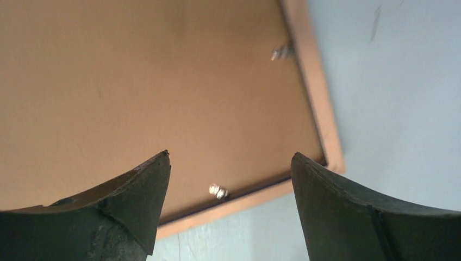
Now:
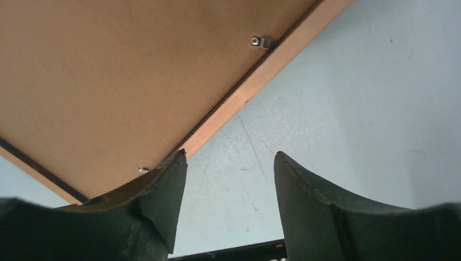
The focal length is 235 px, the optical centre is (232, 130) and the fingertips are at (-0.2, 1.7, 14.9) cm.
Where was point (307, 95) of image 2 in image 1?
[235, 226]
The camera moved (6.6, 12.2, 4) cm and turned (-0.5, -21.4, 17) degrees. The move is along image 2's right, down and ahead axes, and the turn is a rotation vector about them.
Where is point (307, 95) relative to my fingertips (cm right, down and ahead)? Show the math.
Match in image 1: (235, 226)
Lens distortion: small
Without the rotation = (235, 226) rotated by (0.5, 21.4, -17) degrees = (358, 214)
Shift in y = 214 - 95 = 119 px
Pixels from centre = 214 - 130 = 84 px
Depth = (focal length · move down - pixels from centre · move ahead) / shift = (235 · 12.2 - 84 · 4) / 119 = (2867 - 336) / 119 = 2531 / 119 = 21.3 cm
Right of the camera = (x - centre x) · depth / focal length = (307 - 232) · 21.3 / 235 = 6.8 cm
Down from the camera = (y - centre y) · depth / focal length = (95 - 130) · 21.3 / 235 = -3.2 cm
From the fingertips = (right, down, depth) - fingertips = (6.8, -3.2, 21.3) - (-0.2, 1.7, 14.9) = (7.0, -4.9, 6.4) cm
Would closing now pinch that exact spot? no
